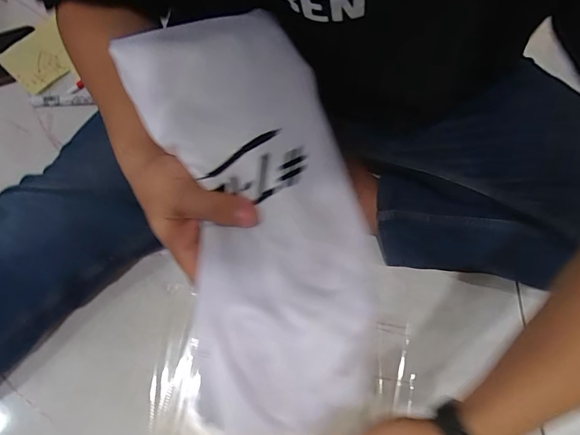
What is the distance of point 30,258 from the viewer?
0.44m

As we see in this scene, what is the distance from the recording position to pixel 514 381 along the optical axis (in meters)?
0.29

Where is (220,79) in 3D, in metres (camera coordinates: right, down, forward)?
(-0.048, -0.092, 0.280)

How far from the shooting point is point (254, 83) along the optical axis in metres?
0.28

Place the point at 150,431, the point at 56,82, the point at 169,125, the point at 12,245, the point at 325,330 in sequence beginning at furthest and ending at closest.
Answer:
the point at 56,82 > the point at 150,431 > the point at 12,245 > the point at 169,125 > the point at 325,330

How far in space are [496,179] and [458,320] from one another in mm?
204

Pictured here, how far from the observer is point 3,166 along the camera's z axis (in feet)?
1.83

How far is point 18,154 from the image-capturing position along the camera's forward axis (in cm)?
56.7

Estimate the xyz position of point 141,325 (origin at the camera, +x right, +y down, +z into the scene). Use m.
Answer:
(-0.199, 0.145, 0.521)

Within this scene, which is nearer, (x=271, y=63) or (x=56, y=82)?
(x=271, y=63)

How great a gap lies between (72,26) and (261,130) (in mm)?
241

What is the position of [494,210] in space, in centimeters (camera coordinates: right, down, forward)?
(23.3, -0.6, 48.5)

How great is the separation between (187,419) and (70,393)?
15.5 centimetres

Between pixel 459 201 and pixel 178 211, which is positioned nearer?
pixel 178 211

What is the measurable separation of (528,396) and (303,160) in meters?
0.23

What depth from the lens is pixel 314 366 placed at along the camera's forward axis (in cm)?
25.7

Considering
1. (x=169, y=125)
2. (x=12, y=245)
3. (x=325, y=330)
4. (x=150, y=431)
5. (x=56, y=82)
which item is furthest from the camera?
(x=56, y=82)

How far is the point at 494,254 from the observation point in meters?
0.50

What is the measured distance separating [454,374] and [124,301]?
1.460ft

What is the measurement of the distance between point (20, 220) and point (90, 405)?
0.25 metres

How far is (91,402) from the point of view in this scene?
0.49 meters

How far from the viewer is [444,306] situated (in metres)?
0.57
